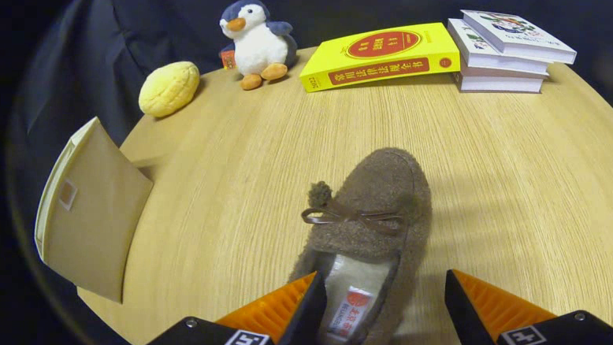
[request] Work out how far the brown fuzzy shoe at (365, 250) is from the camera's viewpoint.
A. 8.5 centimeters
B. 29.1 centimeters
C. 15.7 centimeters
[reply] C
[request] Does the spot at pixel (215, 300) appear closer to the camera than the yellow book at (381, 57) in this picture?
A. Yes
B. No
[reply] A
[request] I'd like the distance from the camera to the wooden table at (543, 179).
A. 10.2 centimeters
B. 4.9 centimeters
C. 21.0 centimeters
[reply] C
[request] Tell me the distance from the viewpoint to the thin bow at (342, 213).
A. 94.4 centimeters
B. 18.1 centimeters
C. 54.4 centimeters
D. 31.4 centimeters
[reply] B
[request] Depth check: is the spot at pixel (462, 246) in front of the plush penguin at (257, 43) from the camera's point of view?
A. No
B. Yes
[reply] B
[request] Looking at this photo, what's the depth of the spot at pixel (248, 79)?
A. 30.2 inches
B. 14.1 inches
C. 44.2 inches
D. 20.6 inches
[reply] D
